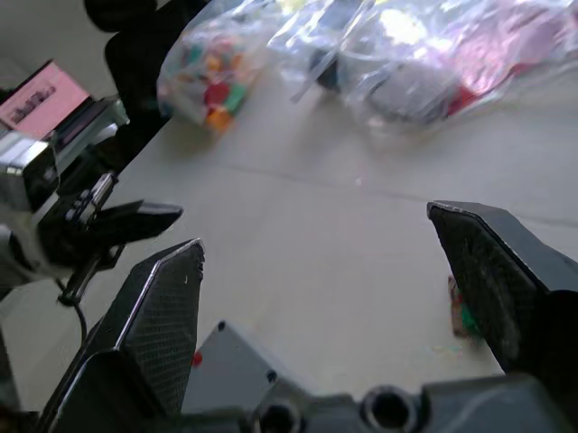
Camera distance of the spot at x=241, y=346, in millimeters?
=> 252 mm
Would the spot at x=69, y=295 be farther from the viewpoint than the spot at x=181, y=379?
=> yes
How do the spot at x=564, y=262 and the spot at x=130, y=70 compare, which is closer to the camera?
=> the spot at x=564, y=262
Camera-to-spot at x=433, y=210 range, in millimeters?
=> 102 mm
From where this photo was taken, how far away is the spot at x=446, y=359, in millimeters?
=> 215 mm
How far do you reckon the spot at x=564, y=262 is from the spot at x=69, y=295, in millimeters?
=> 301 mm
